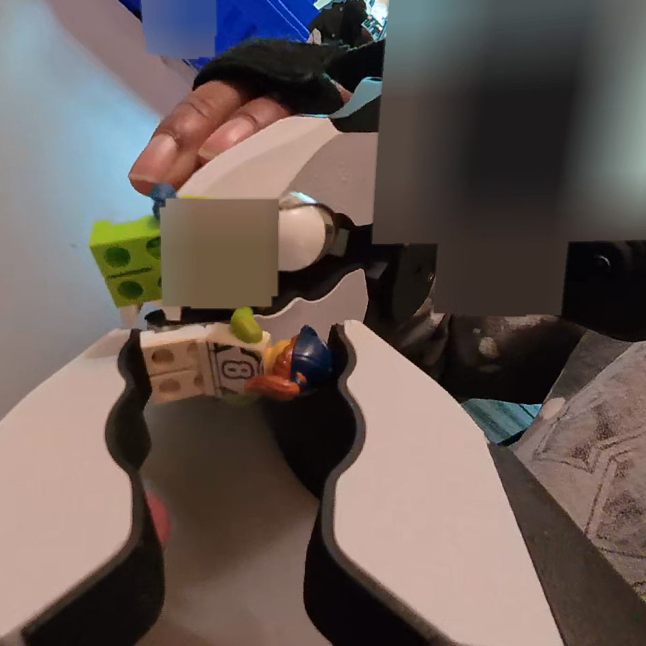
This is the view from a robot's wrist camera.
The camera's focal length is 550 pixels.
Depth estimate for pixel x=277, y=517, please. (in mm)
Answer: 252 millimetres.
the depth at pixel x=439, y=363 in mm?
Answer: Its depth is about 419 millimetres.
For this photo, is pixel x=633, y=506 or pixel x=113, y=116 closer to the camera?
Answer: Closer: pixel x=633, y=506
